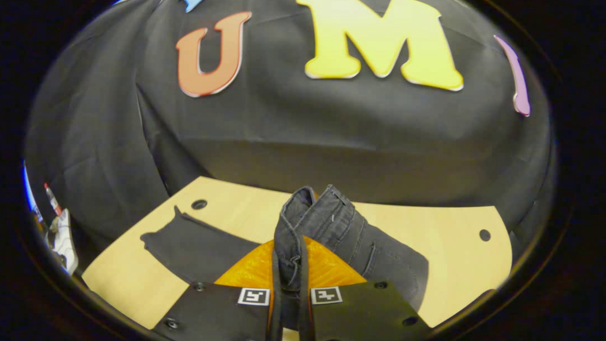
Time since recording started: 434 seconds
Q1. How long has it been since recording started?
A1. It has been 434 seconds since recording started.

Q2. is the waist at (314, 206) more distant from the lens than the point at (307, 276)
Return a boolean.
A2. true

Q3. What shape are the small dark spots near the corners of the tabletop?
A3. Round or oval

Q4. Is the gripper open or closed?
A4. The gripper is mostly closed, with dark fabric between its fingers.

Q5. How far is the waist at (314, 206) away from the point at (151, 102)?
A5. 716 millimeters

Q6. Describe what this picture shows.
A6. A gripper holds a piece of dark clothing over a pale wooden table, with a black cloth behind it carrying large colourful letters.

